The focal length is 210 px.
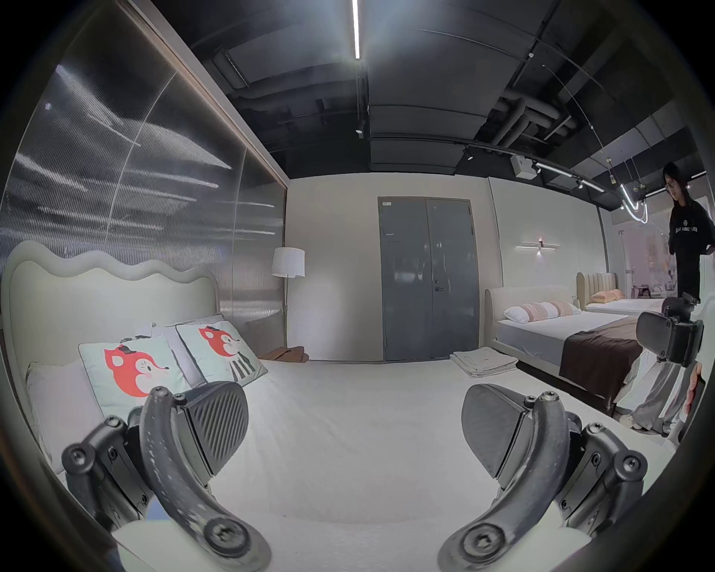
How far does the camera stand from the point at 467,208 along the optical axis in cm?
282.8

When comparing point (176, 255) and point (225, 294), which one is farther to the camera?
point (225, 294)

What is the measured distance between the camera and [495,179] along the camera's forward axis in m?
2.790

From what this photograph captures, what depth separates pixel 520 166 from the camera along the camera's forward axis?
260.8cm

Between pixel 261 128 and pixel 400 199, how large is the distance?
2.639 m

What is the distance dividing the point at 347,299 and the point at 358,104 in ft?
7.676

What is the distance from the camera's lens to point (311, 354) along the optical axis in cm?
284.4

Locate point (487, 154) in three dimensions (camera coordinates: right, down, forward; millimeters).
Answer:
(2312, -2355, 2854)

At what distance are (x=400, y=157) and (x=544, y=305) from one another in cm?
291.8

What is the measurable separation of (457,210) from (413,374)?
267.4 cm

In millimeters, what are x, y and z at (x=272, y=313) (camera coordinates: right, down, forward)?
(-1045, 340, 2424)

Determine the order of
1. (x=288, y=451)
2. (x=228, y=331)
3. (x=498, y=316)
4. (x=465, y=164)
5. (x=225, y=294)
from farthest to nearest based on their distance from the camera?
(x=465, y=164) → (x=498, y=316) → (x=225, y=294) → (x=228, y=331) → (x=288, y=451)

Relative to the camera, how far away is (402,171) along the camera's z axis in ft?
9.432

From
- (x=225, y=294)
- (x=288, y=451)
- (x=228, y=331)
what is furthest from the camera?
(x=225, y=294)

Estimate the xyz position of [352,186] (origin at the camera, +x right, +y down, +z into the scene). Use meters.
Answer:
(-0.079, -1.483, 2.940)

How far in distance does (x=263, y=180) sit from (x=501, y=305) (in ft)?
11.646

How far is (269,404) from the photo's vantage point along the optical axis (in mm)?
734

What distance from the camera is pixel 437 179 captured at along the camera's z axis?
2872 millimetres

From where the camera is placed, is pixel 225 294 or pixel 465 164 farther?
pixel 465 164

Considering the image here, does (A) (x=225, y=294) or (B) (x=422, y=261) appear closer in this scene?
(A) (x=225, y=294)

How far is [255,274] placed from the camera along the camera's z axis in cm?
212.7

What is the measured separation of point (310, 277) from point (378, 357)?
1.461m

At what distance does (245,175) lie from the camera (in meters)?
1.863
